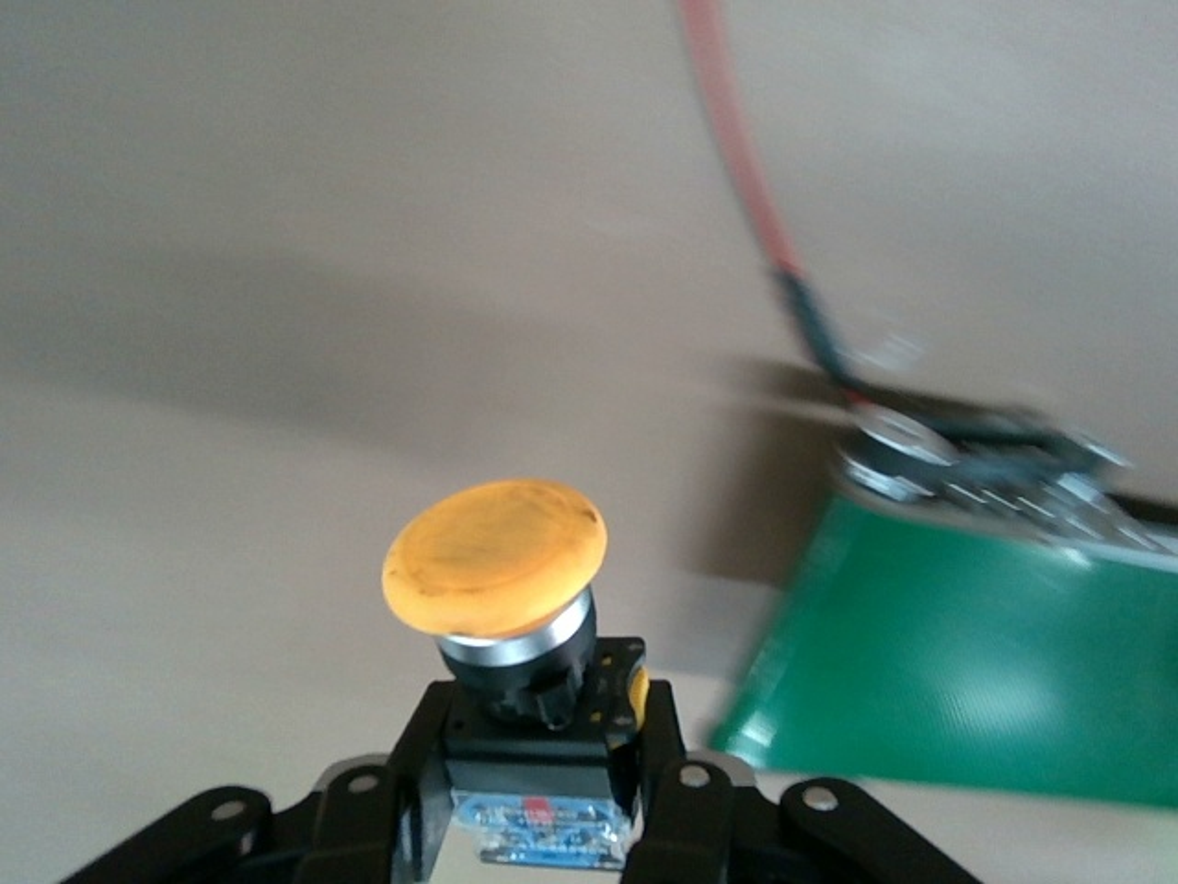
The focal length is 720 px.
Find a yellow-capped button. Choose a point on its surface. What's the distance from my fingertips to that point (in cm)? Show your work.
Where the fingertips would meet: at (550, 719), depth ≈ 16.4 cm
Yellow-capped button: at (501, 553), depth ≈ 12.0 cm
Ahead = object depth − fingertip depth = 12.0 − 16.4 = -4.4 cm
Right of the fingertips ≈ -0.5 cm
Down from the fingertips ≈ -4.5 cm
Straight-line distance = √(ahead² + right² + down²) = √((-4.4)² + (-0.5)² + (-4.5)²) = 6.3 cm
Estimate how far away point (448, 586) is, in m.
0.116
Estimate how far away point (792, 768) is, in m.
0.324
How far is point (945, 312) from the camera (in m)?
0.282
